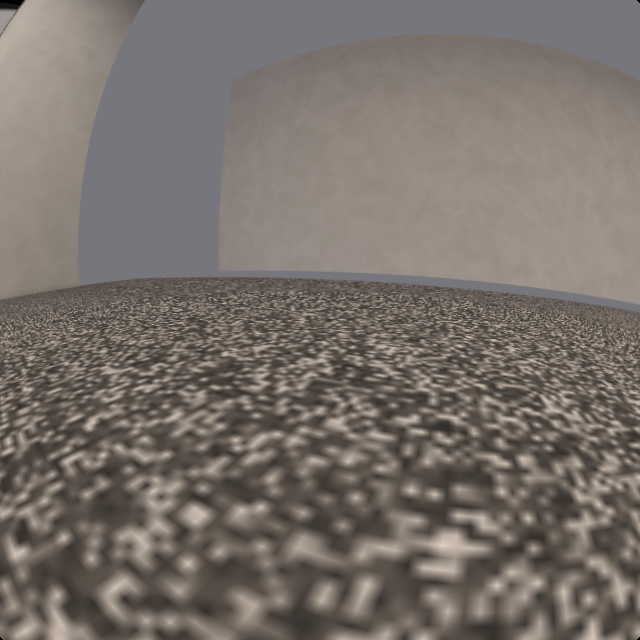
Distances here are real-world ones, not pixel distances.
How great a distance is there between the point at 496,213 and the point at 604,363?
3804mm

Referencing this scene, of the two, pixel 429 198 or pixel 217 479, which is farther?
pixel 429 198

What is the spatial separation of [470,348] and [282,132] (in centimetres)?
515.4

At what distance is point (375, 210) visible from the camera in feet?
12.366

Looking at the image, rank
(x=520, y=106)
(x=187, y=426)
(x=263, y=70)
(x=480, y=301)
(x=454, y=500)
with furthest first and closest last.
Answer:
(x=263, y=70)
(x=520, y=106)
(x=480, y=301)
(x=187, y=426)
(x=454, y=500)

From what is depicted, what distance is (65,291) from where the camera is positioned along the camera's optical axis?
1523 millimetres

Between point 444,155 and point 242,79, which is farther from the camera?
point 242,79

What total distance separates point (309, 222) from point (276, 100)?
8.980 feet

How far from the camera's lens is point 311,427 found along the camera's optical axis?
0.182 m

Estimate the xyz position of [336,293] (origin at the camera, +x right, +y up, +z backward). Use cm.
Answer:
(6.5, 10.4, -105.7)

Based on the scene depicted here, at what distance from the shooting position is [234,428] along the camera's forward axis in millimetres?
175

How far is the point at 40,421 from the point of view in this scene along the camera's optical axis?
0.127 meters

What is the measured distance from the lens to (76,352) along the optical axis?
0.948 feet

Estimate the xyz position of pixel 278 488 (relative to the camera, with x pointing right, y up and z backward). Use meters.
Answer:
(-0.022, -0.088, -0.123)

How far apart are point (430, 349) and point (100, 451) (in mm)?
387

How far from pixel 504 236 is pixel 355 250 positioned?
7.403ft

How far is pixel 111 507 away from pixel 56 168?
3387 mm

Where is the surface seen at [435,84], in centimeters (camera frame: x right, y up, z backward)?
(184.3, 375.7, -289.3)

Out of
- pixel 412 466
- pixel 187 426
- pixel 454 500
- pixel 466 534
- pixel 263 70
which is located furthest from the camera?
pixel 263 70

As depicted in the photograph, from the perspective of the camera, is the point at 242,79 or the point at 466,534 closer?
the point at 466,534

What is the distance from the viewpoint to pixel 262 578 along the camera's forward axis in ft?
0.227

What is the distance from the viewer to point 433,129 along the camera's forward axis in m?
3.132

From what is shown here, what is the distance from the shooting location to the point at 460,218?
3296 millimetres
